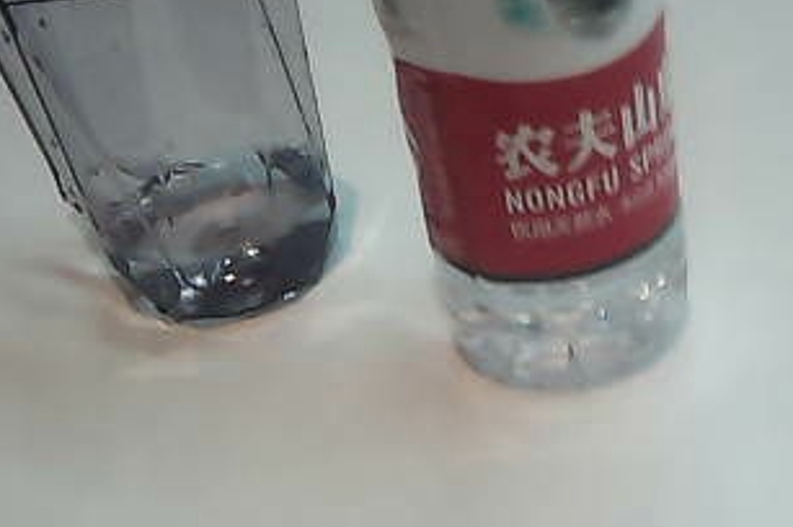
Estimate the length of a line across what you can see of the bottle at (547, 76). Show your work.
Actual span: about 5.7 cm
Opposite edges: (400, 89), (665, 67)
Apparent span = sqrt((665 - 400)^2 + (89 - 67)^2) = 266 px
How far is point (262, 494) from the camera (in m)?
0.29
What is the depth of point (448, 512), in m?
0.27
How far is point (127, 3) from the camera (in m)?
0.27
